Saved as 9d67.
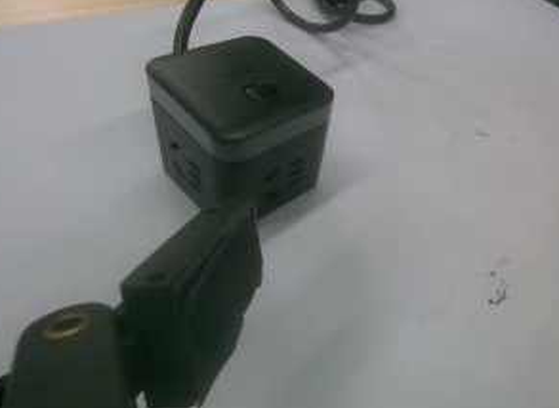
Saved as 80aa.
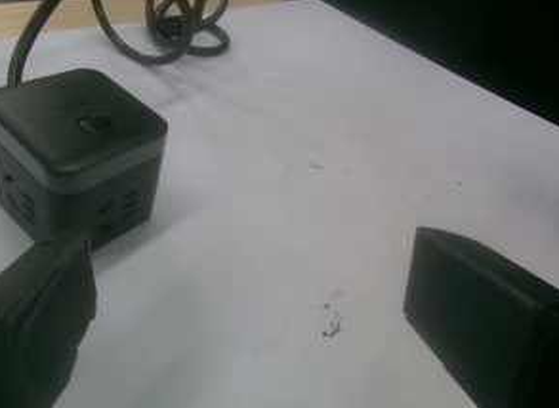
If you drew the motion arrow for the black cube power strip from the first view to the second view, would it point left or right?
left
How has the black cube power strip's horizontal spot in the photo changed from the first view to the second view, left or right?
left
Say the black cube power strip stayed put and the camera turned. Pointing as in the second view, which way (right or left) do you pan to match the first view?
left
